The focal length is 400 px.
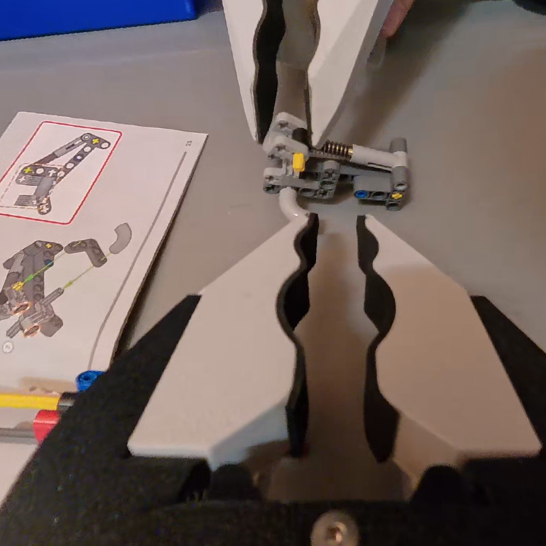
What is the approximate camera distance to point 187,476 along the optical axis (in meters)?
0.064

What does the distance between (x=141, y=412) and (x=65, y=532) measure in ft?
0.062

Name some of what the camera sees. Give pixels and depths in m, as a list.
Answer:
- grey table [508,223]: 0.171 m
- small grey lego assembly [326,171]: 0.166 m

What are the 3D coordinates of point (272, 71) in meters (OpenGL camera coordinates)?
(0.001, 0.084, -0.166)

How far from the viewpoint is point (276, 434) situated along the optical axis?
0.232ft

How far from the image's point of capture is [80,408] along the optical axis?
0.077 meters

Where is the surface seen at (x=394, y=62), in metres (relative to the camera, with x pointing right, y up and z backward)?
(0.072, 0.123, -0.221)

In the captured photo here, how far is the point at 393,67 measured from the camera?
0.721ft

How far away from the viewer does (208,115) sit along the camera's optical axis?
0.729ft

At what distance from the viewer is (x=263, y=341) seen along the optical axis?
86 millimetres

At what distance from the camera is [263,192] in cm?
19.7

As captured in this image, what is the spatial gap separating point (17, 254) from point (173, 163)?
7.7 cm

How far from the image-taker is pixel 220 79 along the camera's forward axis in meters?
0.232

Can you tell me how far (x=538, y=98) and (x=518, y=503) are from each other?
224mm

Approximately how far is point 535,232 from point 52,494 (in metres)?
0.190
